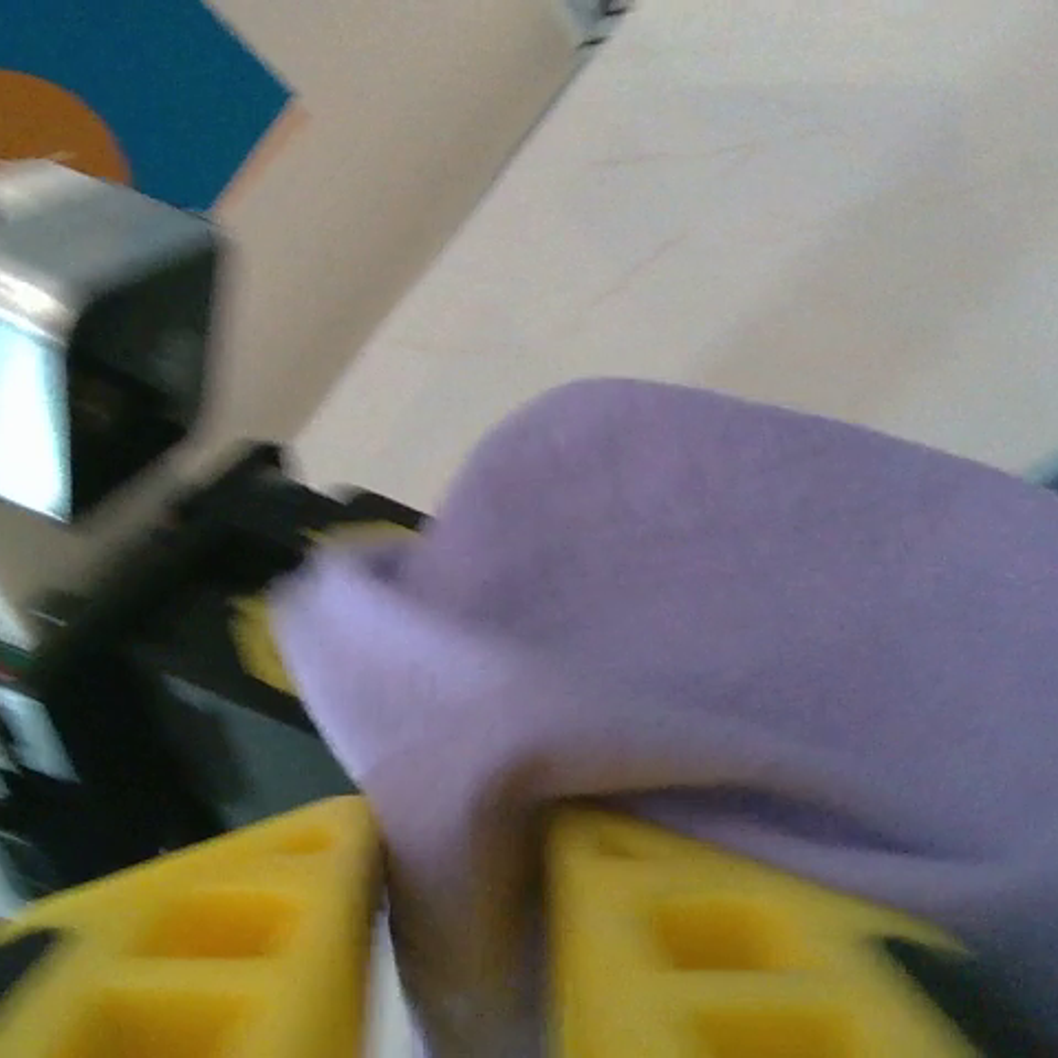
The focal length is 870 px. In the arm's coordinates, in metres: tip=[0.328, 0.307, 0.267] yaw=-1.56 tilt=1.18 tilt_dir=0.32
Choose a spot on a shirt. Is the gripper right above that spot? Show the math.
Shirt: at (790, 596)
Where the gripper would land: (959, 1031)
Error right in the image ≈ 0.034 m, ignoring height (the point only appears left of the landing spot because of the viewpoint)
Error up in the image ≈ 0.030 m
Image right, in the arm's axes = (cos(yaw), sin(yaw)) = (cos(-1.56), sin(-1.56)) = (0.011, -1.000)
Image up, in the arm's axes = (-sin(yaw), cos(yaw)) = (1.000, 0.011)
Move = error right × image right + error up × image up = 0.034 × (0.011, -1.000) + 0.030 × (1.000, 0.011) = (0.030, -0.034) m
New position = tip + move = (0.328, 0.307) + (0.030, -0.034) = (0.358, 0.273) m
Distance to move = √(0.030² + (-0.034)²) = 0.045 m
Lined up (within 0.02 m)? 0.045 ≥ 0.02, so no
